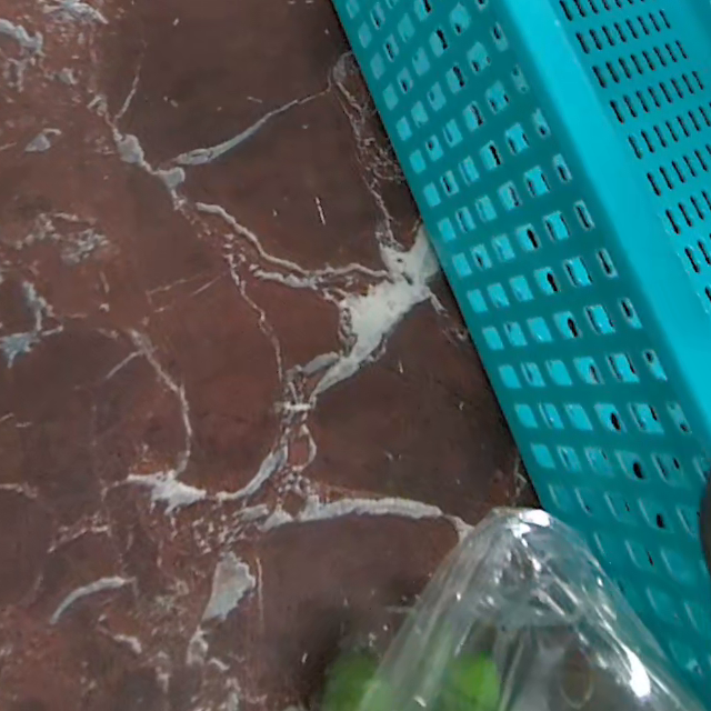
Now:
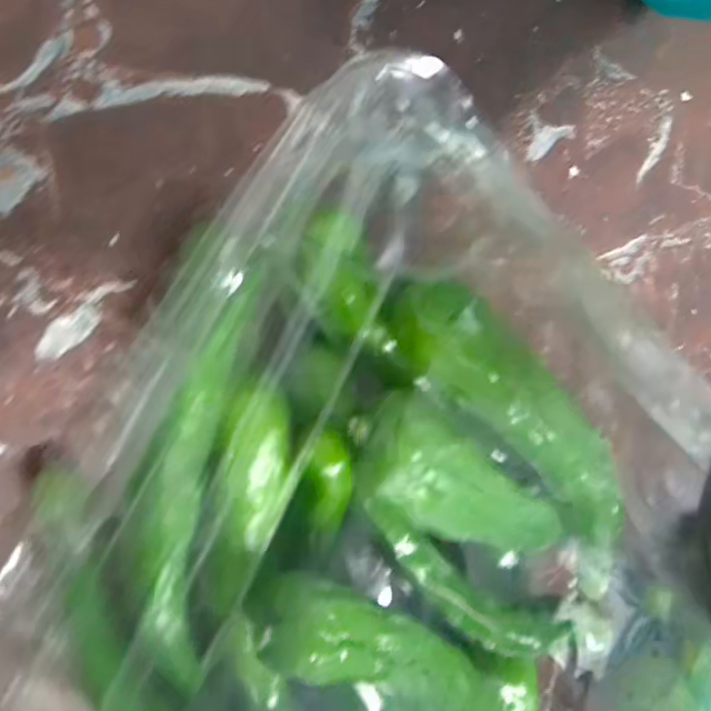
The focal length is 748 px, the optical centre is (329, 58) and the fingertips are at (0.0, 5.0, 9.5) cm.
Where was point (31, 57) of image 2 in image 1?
[256, 468]
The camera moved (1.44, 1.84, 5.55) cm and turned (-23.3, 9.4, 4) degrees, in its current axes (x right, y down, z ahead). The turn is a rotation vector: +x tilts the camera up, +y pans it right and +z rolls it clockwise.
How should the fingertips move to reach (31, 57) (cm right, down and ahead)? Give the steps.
Match in image 1: (256, 468)
Lens distortion: small
Corrected for the turn = (256, 468) rotated by (23.3, -9.4, -4) degrees = (161, 142)
Shift in x = 161 - 31 = 130 px
Pixels from centre = 161 - 329 = -168 px
Depth = (focal length * move right - pixels from centre * move ahead) / shift = (748 * 1.44 - (-168) * 5.55) / 130 = (1077.12 - (-932.4)) / 130 = 2009.52 / 130 = 15.5 cm
Right of the camera = (x - centre x) * depth / focal length = (31 - 329) * 15.5 / 748 = -6.2 cm
Down from the camera = (y - centre y) * depth / focal length = (57 - 58) * 15.5 / 748 = 0.0 cm
Offset = (right, down, depth) - fingertips = (-6.2, 0.0, 15.5) - (0.0, 5.0, 9.5) = (-6.2, -5.0, 6.0) cm
If I closed now, would that point be between the fingertips? no
